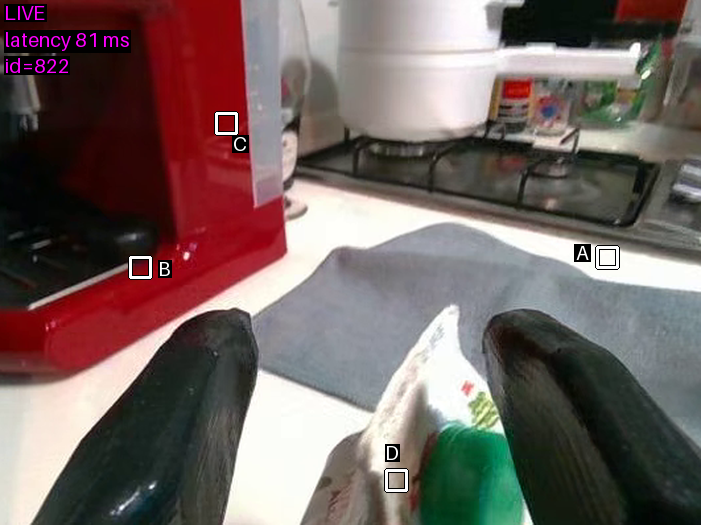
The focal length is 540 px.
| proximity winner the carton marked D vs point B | carton marked D |
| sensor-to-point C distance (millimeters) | 340 |
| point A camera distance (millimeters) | 413 |
